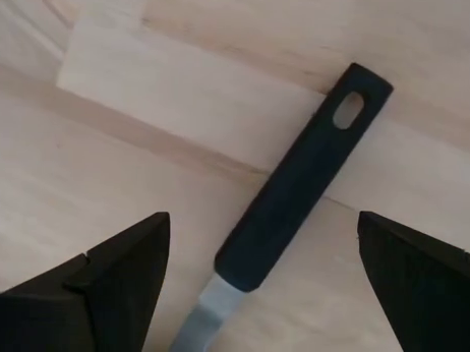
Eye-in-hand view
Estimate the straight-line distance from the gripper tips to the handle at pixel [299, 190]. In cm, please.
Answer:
4.8
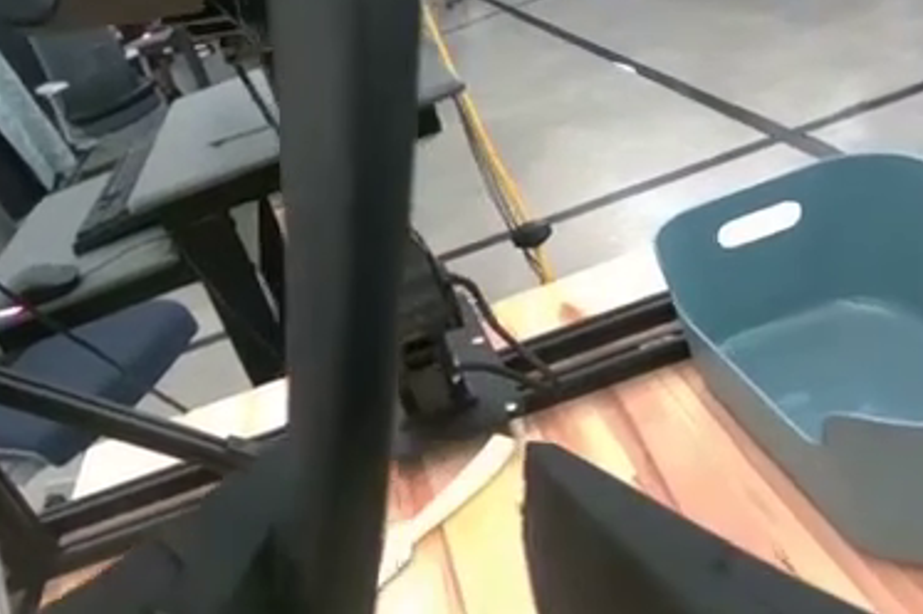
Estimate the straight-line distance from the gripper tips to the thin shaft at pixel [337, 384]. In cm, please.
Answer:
4.2
